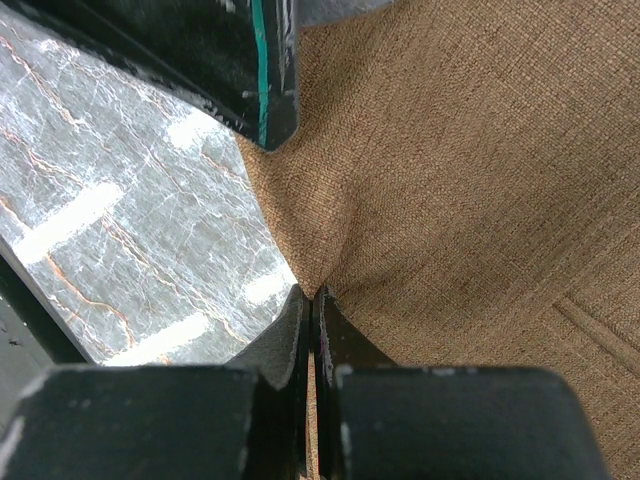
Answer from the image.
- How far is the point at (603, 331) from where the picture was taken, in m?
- 0.143 metres
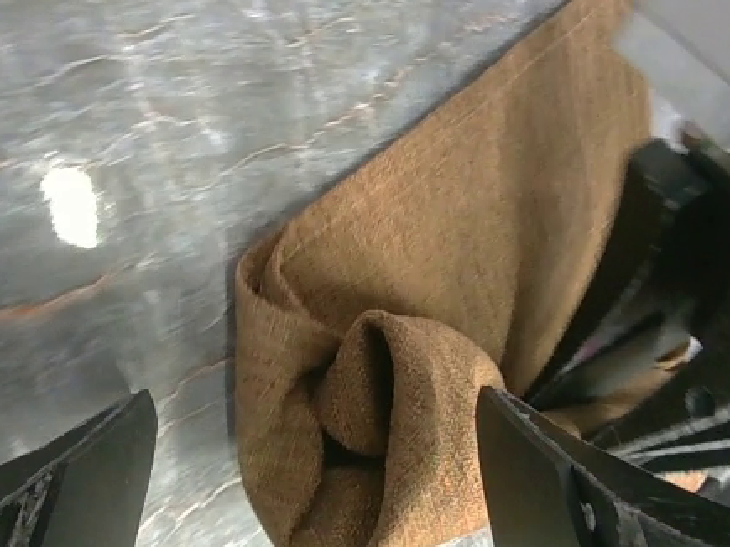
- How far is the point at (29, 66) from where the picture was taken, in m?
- 0.126 metres
